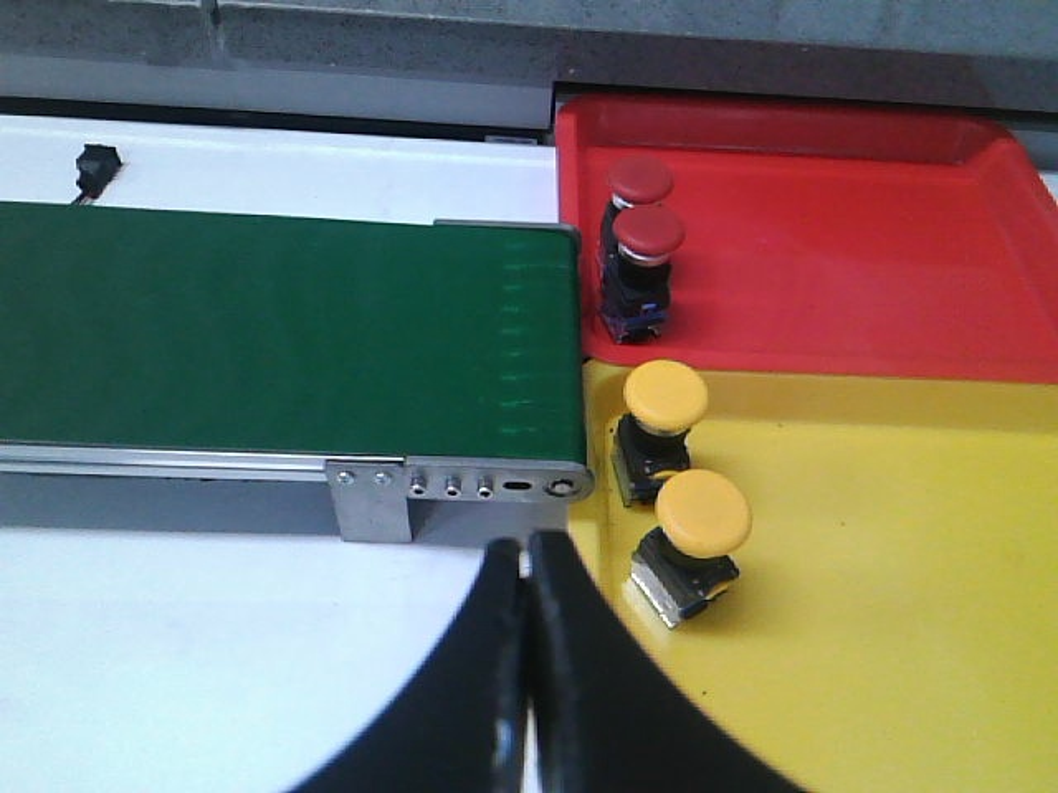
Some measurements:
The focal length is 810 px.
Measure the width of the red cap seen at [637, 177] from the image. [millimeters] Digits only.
35
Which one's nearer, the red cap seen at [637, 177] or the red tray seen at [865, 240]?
red cap
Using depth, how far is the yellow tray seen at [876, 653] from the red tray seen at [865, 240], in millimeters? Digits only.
284
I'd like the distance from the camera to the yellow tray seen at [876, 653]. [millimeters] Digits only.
363
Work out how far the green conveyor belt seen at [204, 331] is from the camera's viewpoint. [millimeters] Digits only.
378
